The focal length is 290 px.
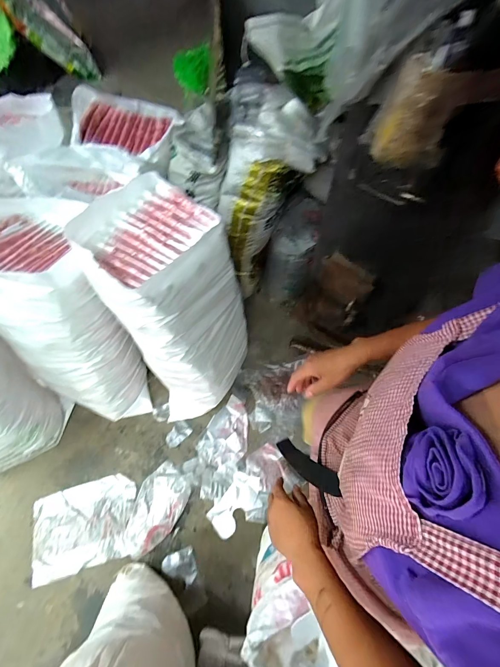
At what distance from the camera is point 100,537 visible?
1060mm

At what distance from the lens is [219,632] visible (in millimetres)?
931

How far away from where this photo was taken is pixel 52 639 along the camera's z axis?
0.933 m

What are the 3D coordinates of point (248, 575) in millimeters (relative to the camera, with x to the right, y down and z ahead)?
(-4, 843, 1016)

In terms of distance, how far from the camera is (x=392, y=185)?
1.958 feet

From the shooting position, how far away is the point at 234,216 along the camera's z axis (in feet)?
3.486

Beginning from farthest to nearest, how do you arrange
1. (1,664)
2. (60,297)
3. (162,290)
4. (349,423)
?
(1,664) > (60,297) > (162,290) > (349,423)

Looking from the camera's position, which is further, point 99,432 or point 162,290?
point 99,432

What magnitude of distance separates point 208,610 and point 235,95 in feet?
5.589

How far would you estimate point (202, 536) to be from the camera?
41.89 inches

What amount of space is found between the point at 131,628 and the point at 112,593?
258 millimetres

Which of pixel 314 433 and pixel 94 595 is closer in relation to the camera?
pixel 314 433

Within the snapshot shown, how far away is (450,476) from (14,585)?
1.481 meters

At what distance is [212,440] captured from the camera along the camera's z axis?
1.213 meters

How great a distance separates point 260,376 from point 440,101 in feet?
3.520

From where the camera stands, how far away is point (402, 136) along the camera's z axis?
478mm

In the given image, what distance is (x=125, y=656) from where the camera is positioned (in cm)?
60.6

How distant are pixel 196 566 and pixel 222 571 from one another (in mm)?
95

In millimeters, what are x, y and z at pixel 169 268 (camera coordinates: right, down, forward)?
(-181, -145, 655)

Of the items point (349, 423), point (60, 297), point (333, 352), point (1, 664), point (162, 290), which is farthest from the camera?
point (1, 664)

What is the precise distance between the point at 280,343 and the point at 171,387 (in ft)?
1.823

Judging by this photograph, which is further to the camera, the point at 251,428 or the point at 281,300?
the point at 281,300

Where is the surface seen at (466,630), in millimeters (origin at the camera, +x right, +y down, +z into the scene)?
(113, 155, 152)
